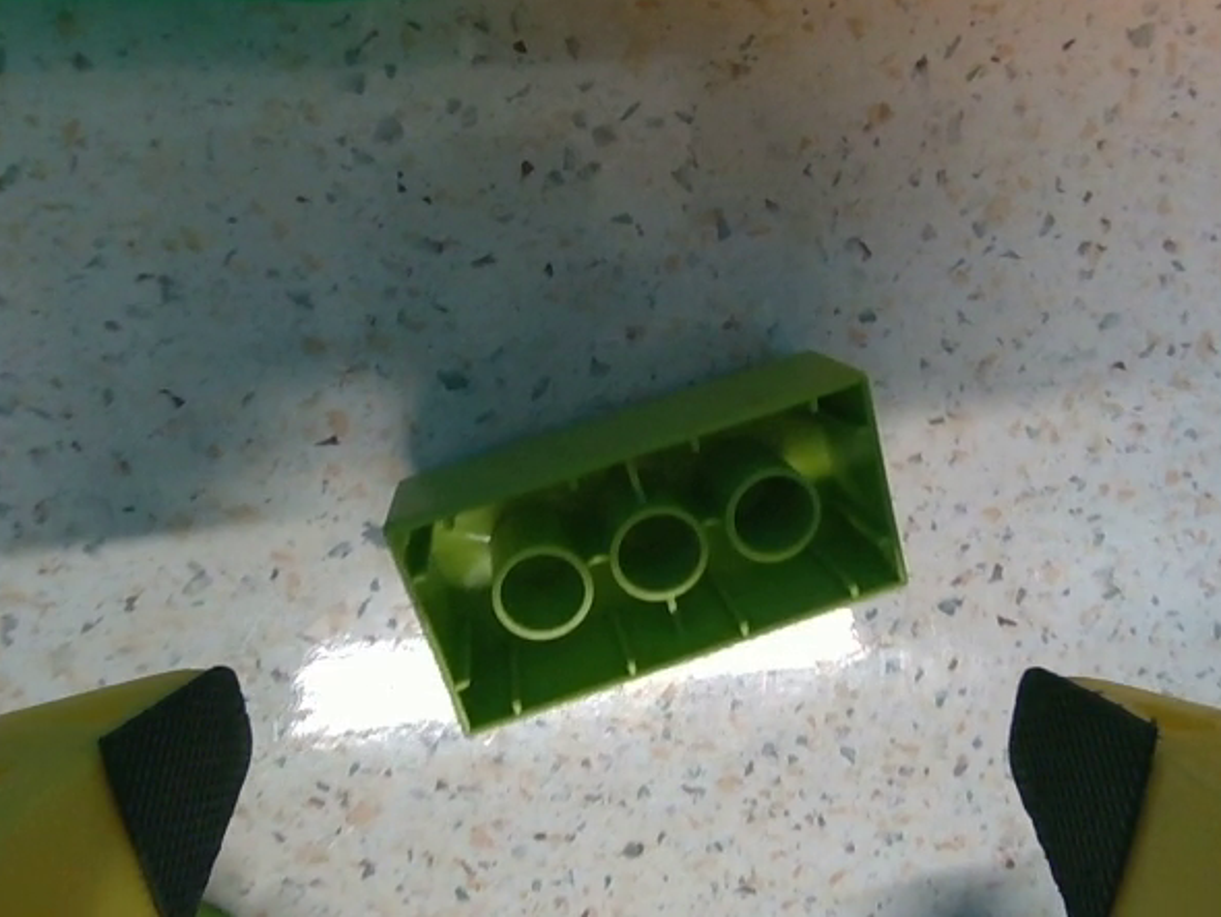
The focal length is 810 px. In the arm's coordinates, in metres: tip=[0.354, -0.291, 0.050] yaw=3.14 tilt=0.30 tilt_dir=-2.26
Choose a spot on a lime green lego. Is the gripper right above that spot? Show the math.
Lime green lego: at (599, 553)
Where the gripper would land: (605, 641)
Offset right in the picture: about 0.000 m
Offset up in the picture: about 0.012 m
Picture right, in the arm's axes = (cos(yaw), sin(yaw)) = (cos(3.14), sin(3.14)) = (-1.000, 0.002)
Picture up, in the arm's axes = (-sin(yaw), cos(yaw)) = (-0.002, -1.000)
Move = offset right * picture right + offset up * picture up = 0.000 * (-1.000, 0.002) + 0.012 * (-0.002, -1.000) = (0.000, -0.012) m
Target = tip + move = (0.354, -0.291) + (0.000, -0.012) = (0.354, -0.303) m
Length of the move = sqrt(0.000^2 + (-0.012)^2) = 0.012 m
Lined up (within 0.02 m)? 0.012 < 0.02, so yes
